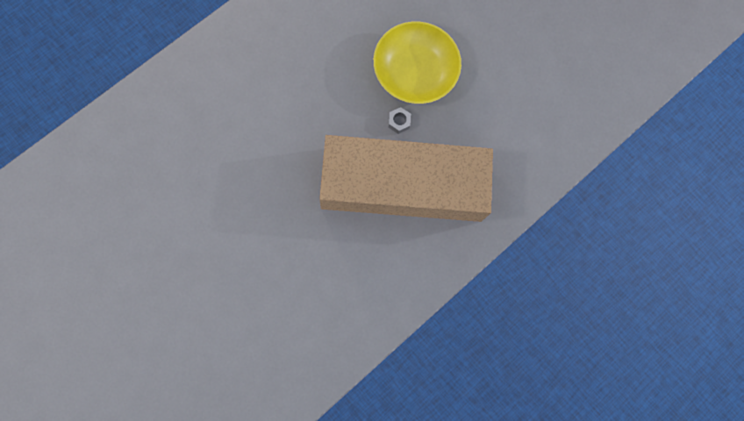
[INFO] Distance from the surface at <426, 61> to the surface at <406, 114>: 9.9 cm
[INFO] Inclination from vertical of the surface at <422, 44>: 57 deg
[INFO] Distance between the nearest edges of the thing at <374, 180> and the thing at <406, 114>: 3.2 cm
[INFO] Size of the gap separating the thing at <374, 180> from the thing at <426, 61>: 7.1 cm
